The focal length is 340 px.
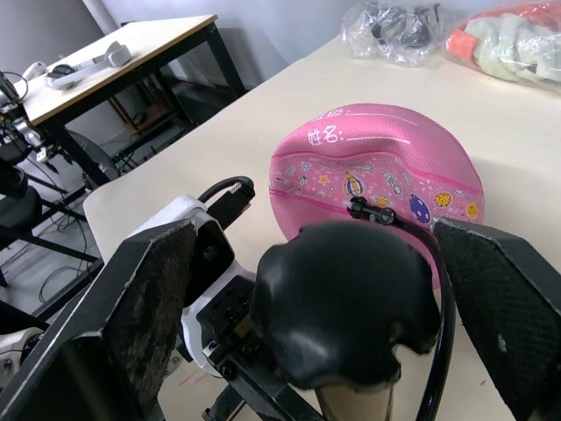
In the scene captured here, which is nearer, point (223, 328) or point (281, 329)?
point (281, 329)

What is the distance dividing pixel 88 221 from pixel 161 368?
0.646 m

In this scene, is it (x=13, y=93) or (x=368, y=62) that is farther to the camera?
(x=13, y=93)

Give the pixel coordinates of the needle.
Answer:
[358, 209]

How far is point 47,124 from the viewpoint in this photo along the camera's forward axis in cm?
116.3

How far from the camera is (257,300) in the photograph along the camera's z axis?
7.8 centimetres

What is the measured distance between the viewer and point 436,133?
246mm

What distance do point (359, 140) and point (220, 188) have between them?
109mm

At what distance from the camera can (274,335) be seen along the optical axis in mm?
69

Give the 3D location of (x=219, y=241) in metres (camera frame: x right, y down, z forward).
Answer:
(-0.035, 0.018, 0.193)

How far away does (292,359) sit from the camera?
6.5 centimetres

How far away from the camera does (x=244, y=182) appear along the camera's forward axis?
0.695 feet

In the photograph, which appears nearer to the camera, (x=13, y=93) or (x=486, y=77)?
(x=486, y=77)

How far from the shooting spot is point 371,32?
66.6cm

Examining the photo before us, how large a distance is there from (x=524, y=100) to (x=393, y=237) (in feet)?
1.587

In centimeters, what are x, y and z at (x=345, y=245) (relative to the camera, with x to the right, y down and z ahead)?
(1.5, 0.8, 7.8)

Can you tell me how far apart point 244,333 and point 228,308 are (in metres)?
0.019

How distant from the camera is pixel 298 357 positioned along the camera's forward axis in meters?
0.064
